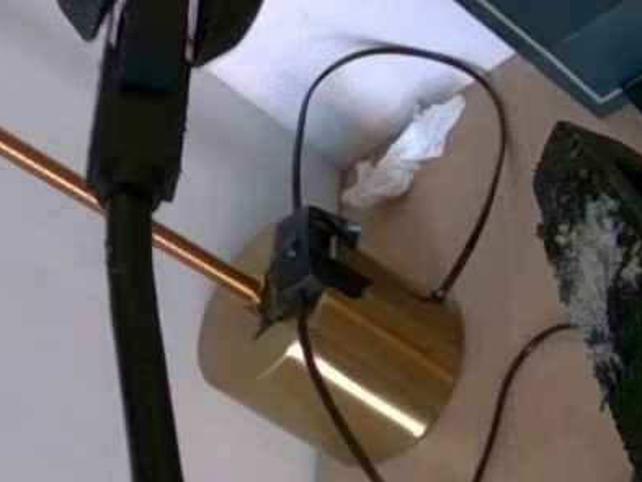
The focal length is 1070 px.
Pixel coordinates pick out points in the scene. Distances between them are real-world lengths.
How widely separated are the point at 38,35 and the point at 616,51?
0.368 m

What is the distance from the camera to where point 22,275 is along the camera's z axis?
620 millimetres

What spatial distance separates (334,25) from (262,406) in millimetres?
299

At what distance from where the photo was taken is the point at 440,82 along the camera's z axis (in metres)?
0.828

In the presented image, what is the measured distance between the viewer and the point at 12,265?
24.28 inches

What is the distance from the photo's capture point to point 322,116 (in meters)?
0.868

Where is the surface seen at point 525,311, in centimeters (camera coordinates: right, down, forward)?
(10.9, 3.9, 65.0)

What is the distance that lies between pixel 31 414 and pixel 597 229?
0.522 m

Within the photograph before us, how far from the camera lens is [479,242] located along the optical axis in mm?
715

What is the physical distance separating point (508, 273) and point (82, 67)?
0.315 meters

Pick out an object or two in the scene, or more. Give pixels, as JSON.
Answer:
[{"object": "cable", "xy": [147, 381]}]

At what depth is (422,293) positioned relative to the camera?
2.208 feet

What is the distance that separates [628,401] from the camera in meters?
0.094

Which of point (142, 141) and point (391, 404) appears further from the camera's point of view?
point (391, 404)

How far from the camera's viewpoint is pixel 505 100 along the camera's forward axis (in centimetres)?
77.6

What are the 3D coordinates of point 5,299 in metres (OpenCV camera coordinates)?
(-0.183, 0.035, 0.602)
